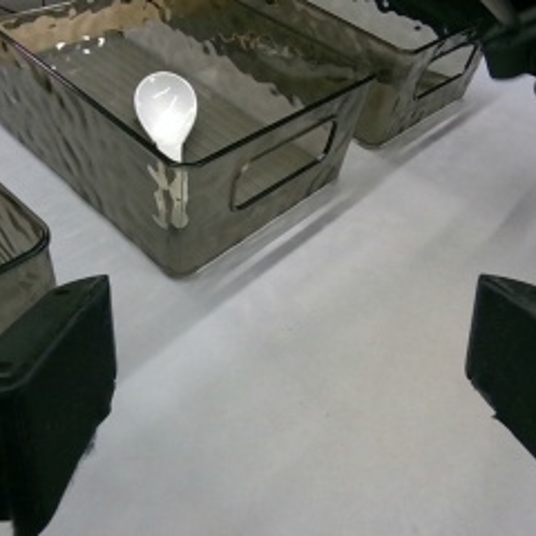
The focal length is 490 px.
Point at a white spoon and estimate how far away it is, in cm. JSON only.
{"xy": [164, 108], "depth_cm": 33.0}
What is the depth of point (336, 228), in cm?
30.1
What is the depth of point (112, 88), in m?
0.367
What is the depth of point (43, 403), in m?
0.067
